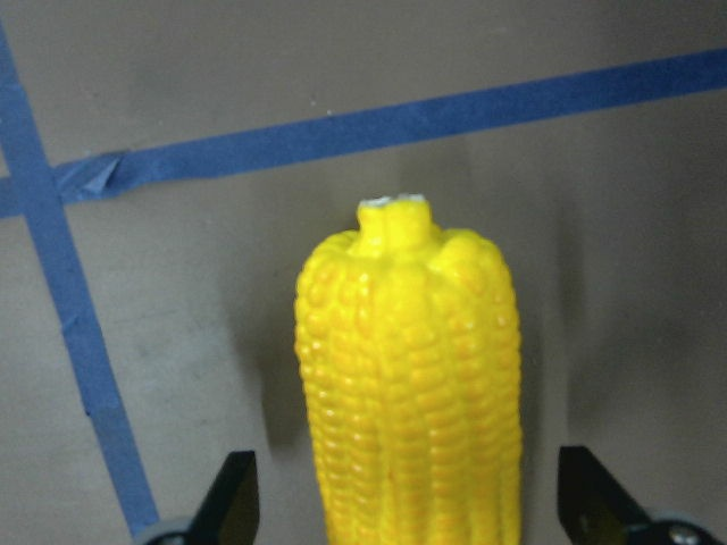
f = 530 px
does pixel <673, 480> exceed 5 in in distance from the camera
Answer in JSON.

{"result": true}

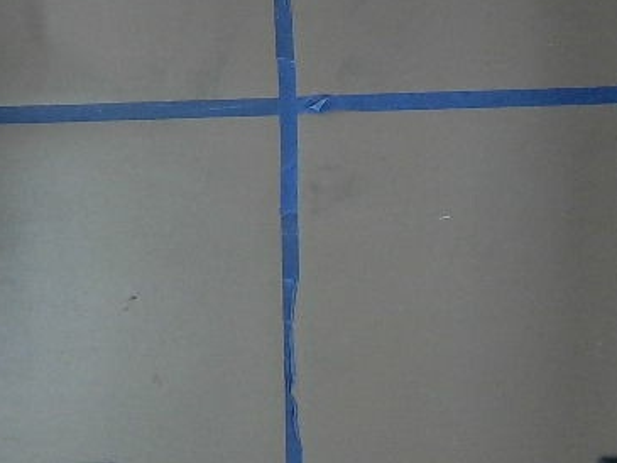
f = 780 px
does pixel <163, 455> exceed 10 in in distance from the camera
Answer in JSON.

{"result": true}

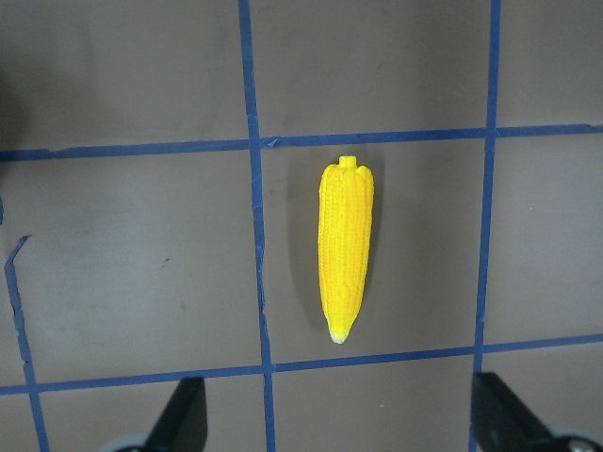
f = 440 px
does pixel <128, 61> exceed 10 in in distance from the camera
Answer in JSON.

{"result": true}

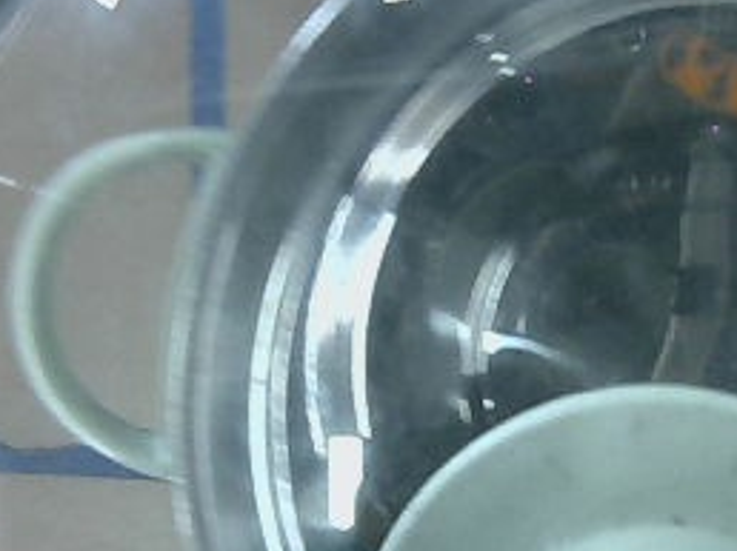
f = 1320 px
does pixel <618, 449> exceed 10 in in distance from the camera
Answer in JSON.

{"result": false}

